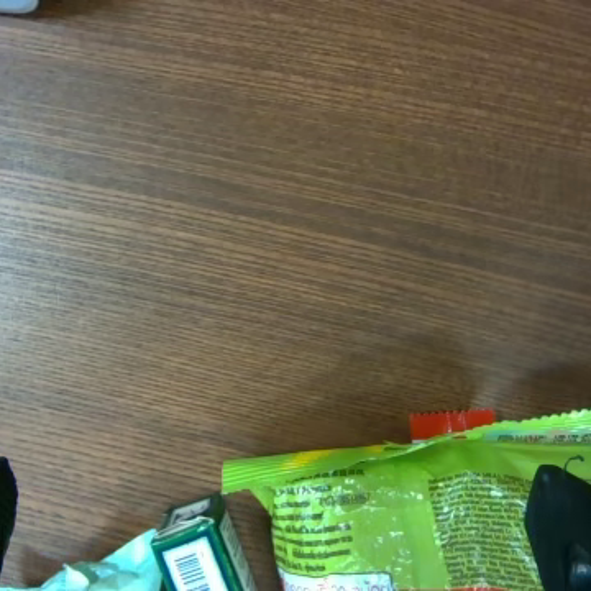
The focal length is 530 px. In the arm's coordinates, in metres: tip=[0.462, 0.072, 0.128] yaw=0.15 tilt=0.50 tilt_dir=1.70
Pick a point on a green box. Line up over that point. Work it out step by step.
Green box: at (197, 549)
Spot straight below the gripper: (268, 396)
Offset right in the picture ≈ -0.026 m
Offset up in the picture ≈ -0.053 m
Picture right, in the arm's axes = (cos(yaw), sin(yaw)) = (cos(0.15), sin(0.15)) = (0.989, 0.149)
Picture up, in the arm's axes = (-sin(yaw), cos(yaw)) = (-0.149, 0.989)
Move = offset right × picture right + offset up × picture up = -0.026 × (0.989, 0.149) + (-0.053) × (-0.149, 0.989) = (-0.018, -0.056) m
New position = tip + move = (0.462, 0.072) + (-0.018, -0.056) = (0.444, 0.016) m
Distance to move = √((-0.018)² + (-0.056)²) = 0.059 m
Already lined up (within 0.02 m)? 0.059 ≥ 0.02, so no
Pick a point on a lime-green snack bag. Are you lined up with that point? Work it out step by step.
Lime-green snack bag: at (398, 516)
Spot straight below the gripper: (268, 396)
Offset right in the picture ≈ 0.045 m
Offset up in the picture ≈ -0.036 m
Picture right, in the arm's axes = (cos(yaw), sin(yaw)) = (cos(0.15), sin(0.15)) = (0.989, 0.149)
Picture up, in the arm's axes = (-sin(yaw), cos(yaw)) = (-0.149, 0.989)
Move = offset right × picture right + offset up × picture up = 0.045 × (0.989, 0.149) + (-0.036) × (-0.149, 0.989) = (0.050, -0.029) m
New position = tip + move = (0.462, 0.072) + (0.050, -0.029) = (0.512, 0.043) m
Distance to move = √(0.050² + (-0.029)²) = 0.058 m
Lined up (within 0.02 m)? 0.058 ≥ 0.02, so no
